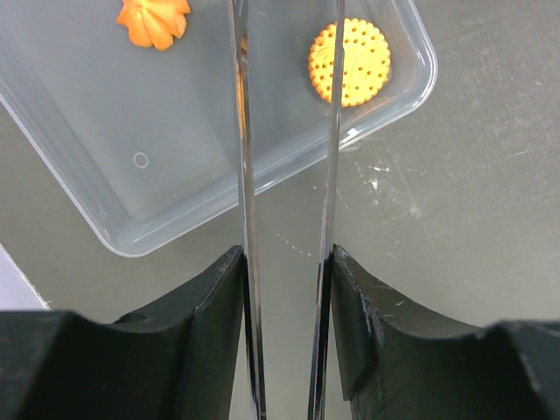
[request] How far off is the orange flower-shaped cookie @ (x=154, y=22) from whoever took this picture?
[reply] 198 mm
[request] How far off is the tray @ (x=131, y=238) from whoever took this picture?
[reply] 247 mm
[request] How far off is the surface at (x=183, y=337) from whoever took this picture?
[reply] 64 mm
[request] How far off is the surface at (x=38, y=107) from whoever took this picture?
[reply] 231 mm
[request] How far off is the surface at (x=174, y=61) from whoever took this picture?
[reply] 216 mm
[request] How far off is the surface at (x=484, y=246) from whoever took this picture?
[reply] 232 mm
